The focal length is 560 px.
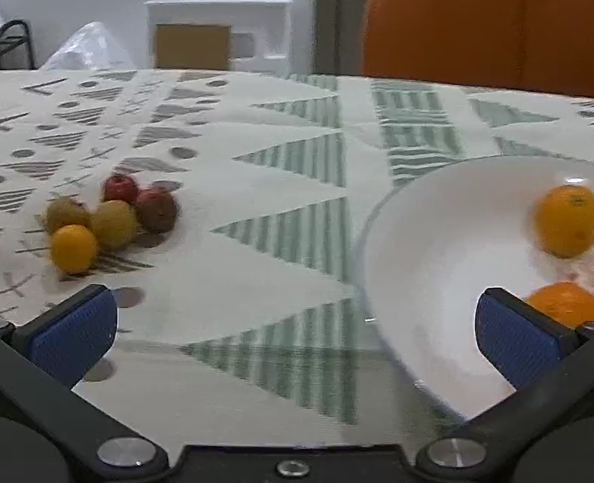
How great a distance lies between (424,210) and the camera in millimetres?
274

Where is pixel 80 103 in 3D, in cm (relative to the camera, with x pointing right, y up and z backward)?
(-19.0, 11.6, -45.6)

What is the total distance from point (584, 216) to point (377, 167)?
0.143 metres

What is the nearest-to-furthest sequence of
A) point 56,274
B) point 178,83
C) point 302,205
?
point 56,274 → point 302,205 → point 178,83

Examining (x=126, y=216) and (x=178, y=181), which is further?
(x=178, y=181)

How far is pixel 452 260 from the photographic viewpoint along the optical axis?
272 mm

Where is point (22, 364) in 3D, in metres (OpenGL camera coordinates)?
(-0.041, -0.020, -0.077)

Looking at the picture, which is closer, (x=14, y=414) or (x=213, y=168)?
(x=14, y=414)

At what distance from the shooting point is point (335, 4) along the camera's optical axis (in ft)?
5.232

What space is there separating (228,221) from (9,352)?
0.767ft

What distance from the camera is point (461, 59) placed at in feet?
2.256

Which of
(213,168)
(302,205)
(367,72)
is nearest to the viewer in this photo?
(302,205)

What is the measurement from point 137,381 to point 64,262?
0.273ft

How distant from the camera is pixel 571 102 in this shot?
18.52 inches

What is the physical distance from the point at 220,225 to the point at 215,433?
0.441ft

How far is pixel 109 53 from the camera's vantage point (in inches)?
62.33

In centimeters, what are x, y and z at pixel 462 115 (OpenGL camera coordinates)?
(13.7, 10.1, -43.9)

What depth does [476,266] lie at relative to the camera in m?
0.274

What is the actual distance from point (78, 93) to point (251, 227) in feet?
0.903

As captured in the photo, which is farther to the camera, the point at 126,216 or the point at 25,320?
the point at 126,216

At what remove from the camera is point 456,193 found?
0.287m

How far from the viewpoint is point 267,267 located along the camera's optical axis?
11.09 inches

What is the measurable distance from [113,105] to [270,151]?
6.48 inches
